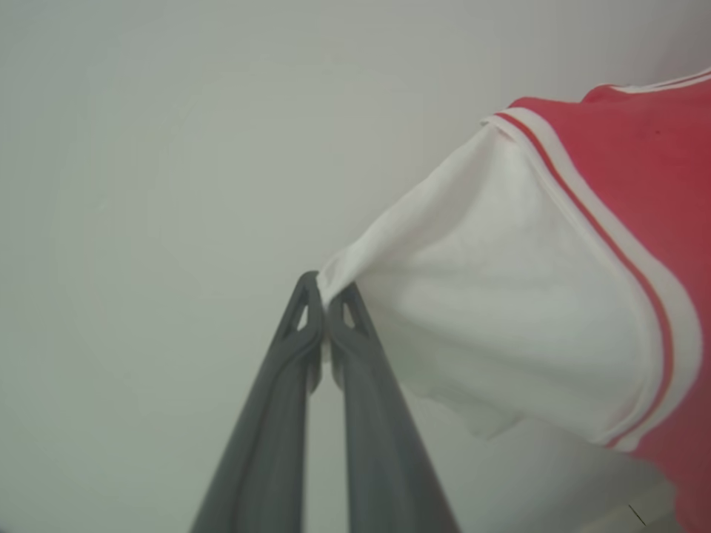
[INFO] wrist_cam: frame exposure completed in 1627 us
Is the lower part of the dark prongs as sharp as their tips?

No, the lower part is blurrier than the tips.

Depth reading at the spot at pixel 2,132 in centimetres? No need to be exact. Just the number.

24

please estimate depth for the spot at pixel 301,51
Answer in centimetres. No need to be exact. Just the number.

25

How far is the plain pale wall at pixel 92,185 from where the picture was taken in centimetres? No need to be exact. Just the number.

26

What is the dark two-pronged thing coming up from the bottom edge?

A pair of gripper fingers

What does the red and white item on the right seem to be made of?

It seems to be made of soft, thin fabric.

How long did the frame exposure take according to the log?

1627 us

